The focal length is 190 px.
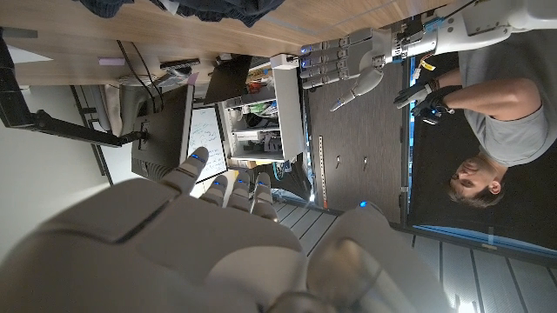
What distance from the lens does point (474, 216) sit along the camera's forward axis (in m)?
1.657

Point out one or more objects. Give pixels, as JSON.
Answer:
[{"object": "person", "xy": [487, 113]}, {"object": "dark garment", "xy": [218, 9]}]

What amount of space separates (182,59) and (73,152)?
155.4 centimetres

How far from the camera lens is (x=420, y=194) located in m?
1.834

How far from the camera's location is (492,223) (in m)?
1.604

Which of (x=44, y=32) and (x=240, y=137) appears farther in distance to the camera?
(x=240, y=137)

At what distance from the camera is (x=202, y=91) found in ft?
7.414

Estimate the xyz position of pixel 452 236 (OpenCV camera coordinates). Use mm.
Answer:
(1649, 648, 1784)

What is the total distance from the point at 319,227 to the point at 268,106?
4.656 ft

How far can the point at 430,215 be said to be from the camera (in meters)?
1.835

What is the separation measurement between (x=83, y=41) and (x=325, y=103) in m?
1.970

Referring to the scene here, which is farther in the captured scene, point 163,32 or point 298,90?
point 298,90

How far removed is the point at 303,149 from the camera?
2408 millimetres

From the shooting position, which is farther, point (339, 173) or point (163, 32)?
point (339, 173)

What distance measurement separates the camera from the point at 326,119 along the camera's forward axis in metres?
2.173

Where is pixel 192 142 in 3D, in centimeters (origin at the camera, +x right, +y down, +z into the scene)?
(-91.6, -19.7, 215.8)

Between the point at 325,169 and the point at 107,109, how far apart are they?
2069 millimetres

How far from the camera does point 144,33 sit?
0.492 m
